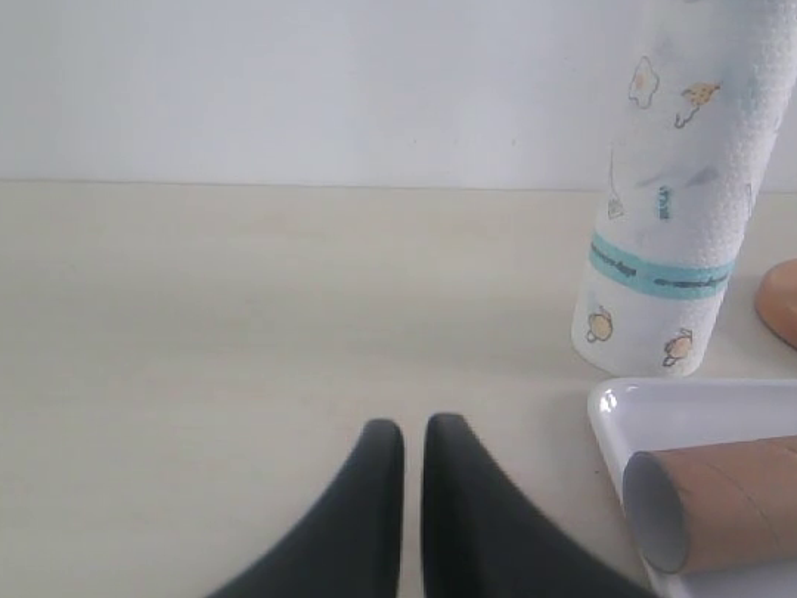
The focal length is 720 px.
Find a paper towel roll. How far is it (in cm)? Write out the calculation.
Position in the image: (684, 179)
Opposite edges: (611, 145), (757, 193)
Apparent size = sqrt((757 - 611)^2 + (193 - 145)^2) = 154 px
Physical size: about 7.9 cm
Distance from the camera = focal length * physical size / apparent size = 720 * 7.9 / 154 = 36.9 cm
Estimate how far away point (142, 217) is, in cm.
59.5
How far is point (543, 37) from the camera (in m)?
0.608
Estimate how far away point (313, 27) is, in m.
0.595
